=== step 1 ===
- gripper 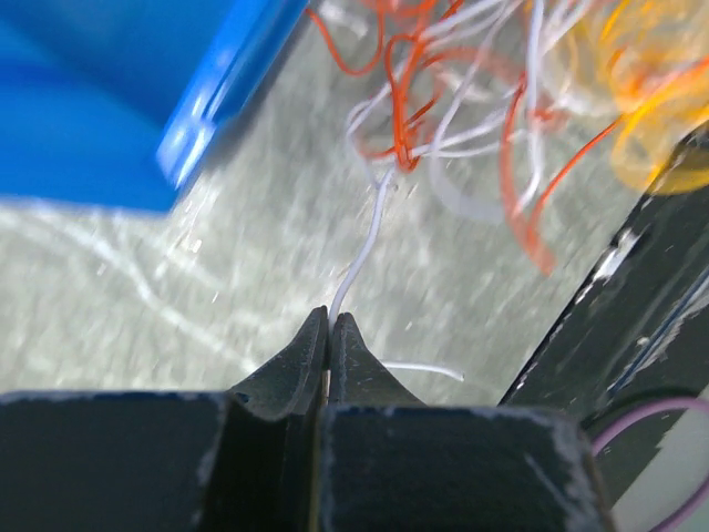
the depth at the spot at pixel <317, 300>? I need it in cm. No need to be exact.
24 cm

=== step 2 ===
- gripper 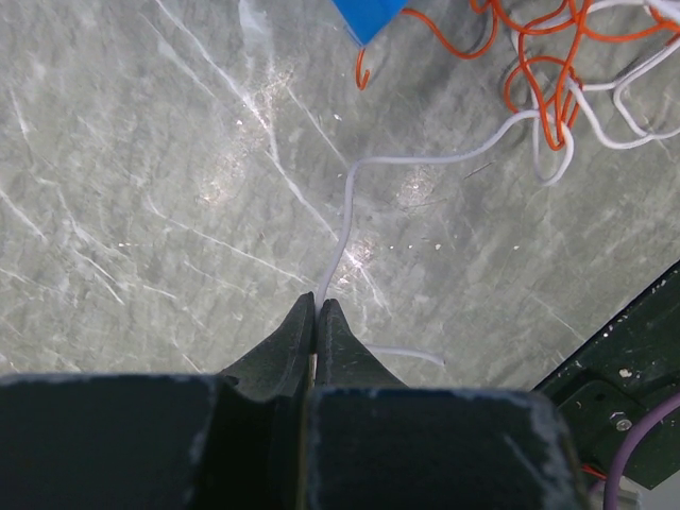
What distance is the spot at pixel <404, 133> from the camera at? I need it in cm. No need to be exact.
21 cm

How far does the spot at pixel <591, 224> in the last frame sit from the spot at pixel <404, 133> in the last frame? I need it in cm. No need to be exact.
12 cm

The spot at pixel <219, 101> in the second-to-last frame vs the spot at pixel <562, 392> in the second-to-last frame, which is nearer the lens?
the spot at pixel <219, 101> in the second-to-last frame

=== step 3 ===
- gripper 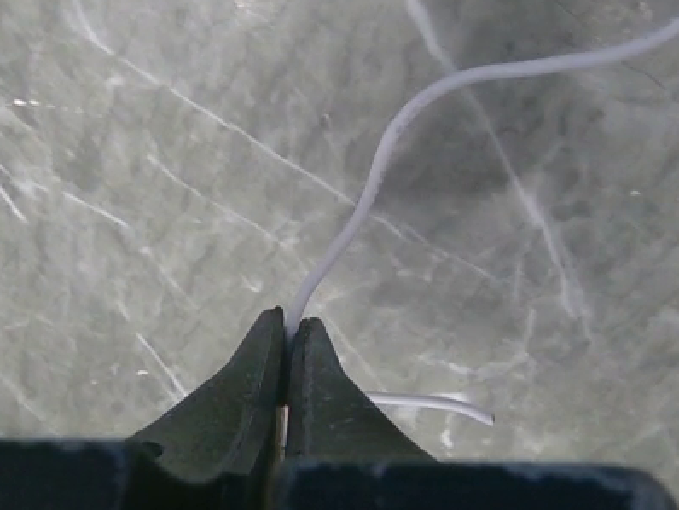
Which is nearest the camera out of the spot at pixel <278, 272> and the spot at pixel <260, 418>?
the spot at pixel <260, 418>

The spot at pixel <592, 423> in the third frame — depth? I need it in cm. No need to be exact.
20 cm

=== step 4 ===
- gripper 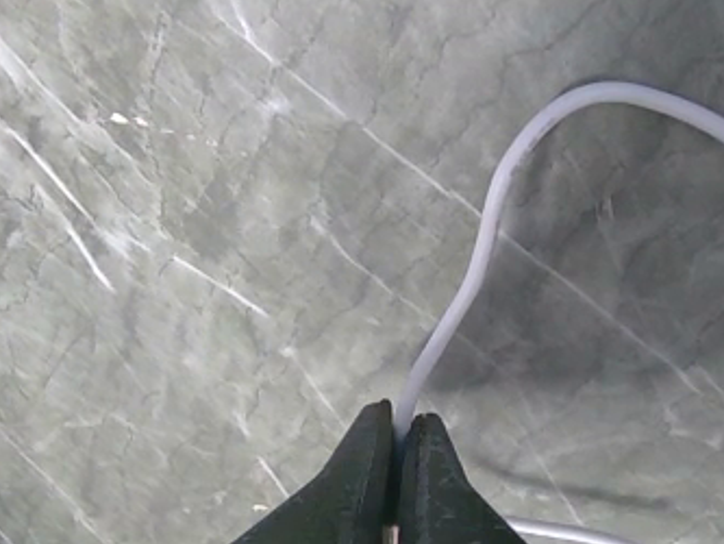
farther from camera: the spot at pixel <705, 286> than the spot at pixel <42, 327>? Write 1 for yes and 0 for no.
0

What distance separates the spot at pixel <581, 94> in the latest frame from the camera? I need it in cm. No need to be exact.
12 cm

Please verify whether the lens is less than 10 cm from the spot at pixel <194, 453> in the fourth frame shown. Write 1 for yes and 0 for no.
0

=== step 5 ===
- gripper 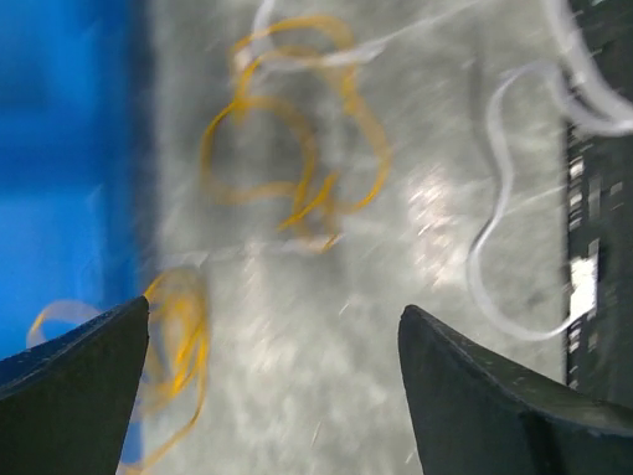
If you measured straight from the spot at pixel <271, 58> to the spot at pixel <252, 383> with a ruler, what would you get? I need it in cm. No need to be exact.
16 cm

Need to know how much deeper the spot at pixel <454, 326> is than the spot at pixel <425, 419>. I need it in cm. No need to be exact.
12 cm

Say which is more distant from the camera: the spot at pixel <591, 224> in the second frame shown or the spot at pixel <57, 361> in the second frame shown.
the spot at pixel <57, 361> in the second frame shown

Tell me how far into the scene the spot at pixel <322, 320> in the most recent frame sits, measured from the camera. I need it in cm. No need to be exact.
24 cm

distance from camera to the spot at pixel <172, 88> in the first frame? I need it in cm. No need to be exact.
19 cm

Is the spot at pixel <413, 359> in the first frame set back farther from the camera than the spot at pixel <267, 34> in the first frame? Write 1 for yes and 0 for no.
1

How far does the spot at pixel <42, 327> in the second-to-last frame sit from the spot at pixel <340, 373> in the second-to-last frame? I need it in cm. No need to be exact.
7 cm

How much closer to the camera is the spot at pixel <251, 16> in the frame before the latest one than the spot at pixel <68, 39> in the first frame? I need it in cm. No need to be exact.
5 cm

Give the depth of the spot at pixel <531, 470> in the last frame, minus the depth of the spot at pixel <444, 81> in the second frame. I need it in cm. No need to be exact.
-14 cm

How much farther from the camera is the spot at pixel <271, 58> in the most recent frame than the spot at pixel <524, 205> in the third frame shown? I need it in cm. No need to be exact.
5 cm

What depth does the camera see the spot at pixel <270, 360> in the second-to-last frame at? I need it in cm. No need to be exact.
17 cm

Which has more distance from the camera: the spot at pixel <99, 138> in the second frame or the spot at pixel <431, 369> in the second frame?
the spot at pixel <431, 369> in the second frame

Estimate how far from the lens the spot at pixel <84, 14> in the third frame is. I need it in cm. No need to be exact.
16 cm

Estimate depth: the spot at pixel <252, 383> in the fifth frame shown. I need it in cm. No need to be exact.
25 cm

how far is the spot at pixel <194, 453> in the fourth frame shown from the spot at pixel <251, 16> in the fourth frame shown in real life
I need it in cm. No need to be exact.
11 cm

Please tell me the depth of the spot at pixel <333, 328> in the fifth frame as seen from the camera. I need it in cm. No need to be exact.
24 cm

